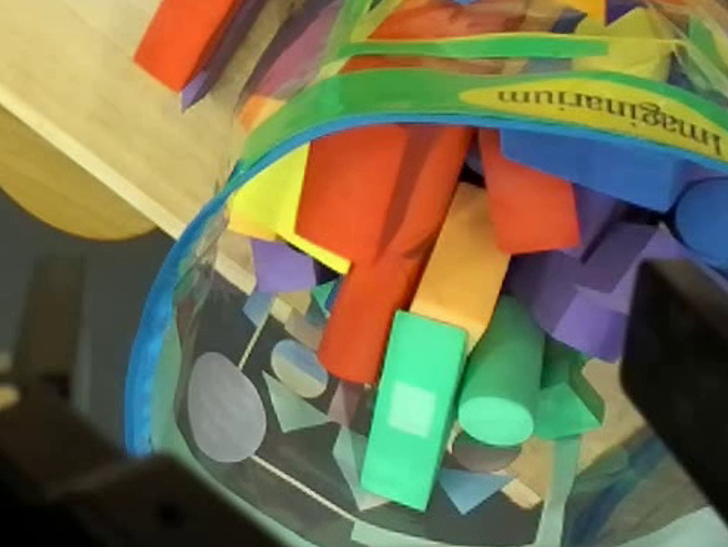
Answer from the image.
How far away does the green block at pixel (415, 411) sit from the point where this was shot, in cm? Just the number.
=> 58.7
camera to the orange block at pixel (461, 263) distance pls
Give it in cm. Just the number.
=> 57.4
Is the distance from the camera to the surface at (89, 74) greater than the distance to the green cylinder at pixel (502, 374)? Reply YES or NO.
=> YES.
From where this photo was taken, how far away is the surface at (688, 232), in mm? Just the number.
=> 529
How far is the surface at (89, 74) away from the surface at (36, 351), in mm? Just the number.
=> 670
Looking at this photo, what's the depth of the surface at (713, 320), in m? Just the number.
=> 0.150
